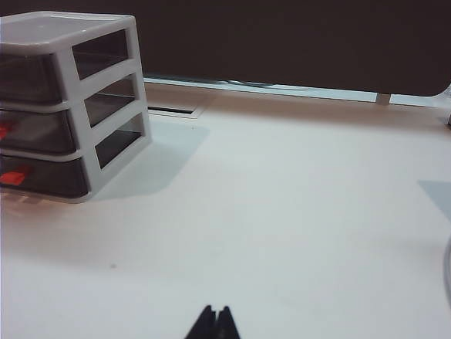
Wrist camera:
What is the fingertip distance to the drawer at pixel x=60, y=179, in mm? Answer in a sentence.

The drawer at pixel x=60, y=179 is 320 mm away.

